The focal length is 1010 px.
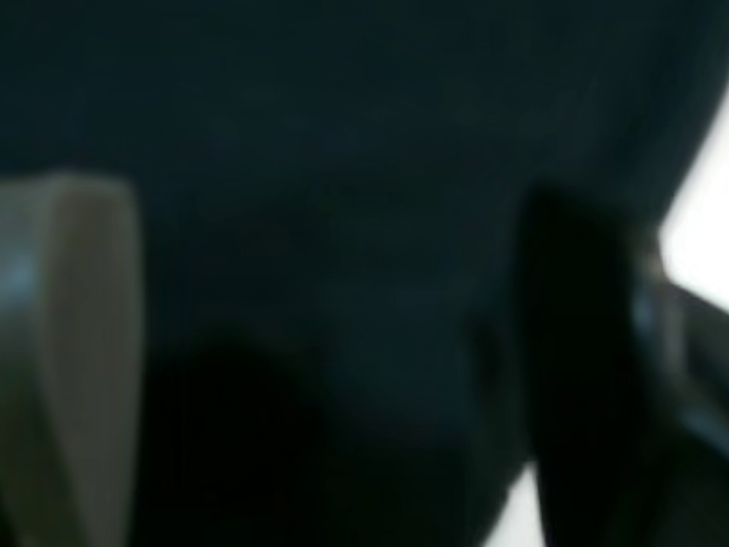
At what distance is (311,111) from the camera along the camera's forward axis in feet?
0.549

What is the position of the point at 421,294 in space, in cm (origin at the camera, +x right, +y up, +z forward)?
(0.9, -0.4, 16.1)

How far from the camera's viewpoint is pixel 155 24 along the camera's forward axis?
164 millimetres

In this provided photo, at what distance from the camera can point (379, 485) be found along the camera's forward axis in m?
0.154

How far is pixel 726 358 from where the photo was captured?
84mm

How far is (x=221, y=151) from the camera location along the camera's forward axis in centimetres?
16.1

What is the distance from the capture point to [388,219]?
165mm

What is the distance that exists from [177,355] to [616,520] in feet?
0.276

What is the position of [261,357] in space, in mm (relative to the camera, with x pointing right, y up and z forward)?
(-16, -13, 155)

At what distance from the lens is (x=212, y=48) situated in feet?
0.544

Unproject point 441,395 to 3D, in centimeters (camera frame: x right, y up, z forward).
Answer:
(1.2, -1.9, 15.6)

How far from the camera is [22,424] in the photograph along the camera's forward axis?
8.3 cm

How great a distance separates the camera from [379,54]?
173 mm
